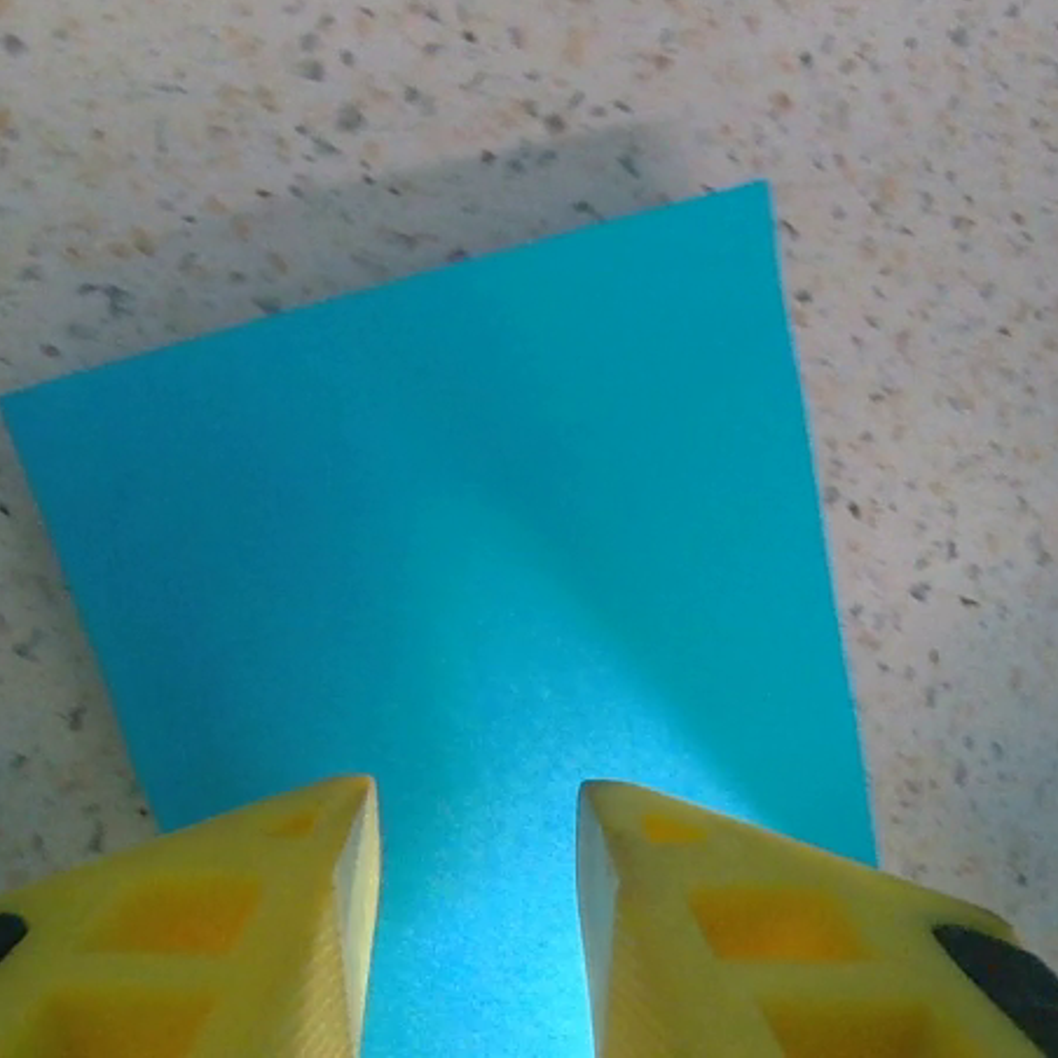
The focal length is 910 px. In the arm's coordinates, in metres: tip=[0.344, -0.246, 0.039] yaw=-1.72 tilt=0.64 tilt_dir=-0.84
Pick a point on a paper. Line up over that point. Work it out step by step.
Paper: at (459, 532)
Going straight down, the gripper lands at: (392, 765)
Error right in the image ≈ 0.009 m
Error up in the image ≈ 0.030 m
Image right, in the arm's axes = (cos(yaw), sin(yaw)) = (cos(-1.72), sin(-1.72)) = (-0.149, -0.989)
Image up, in the arm's axes = (-sin(yaw), cos(yaw)) = (0.989, -0.149)
Move = error right × image right + error up × image up = 0.009 × (-0.149, -0.989) + 0.030 × (0.989, -0.149) = (0.028, -0.013) m
Goal = tip + move = (0.344, -0.246) + (0.028, -0.013) = (0.372, -0.259) m
Distance to move = √(0.028² + (-0.013)²) = 0.031 m
Lined up to begin with (within 0.02 m)? 0.031 ≥ 0.02, so no
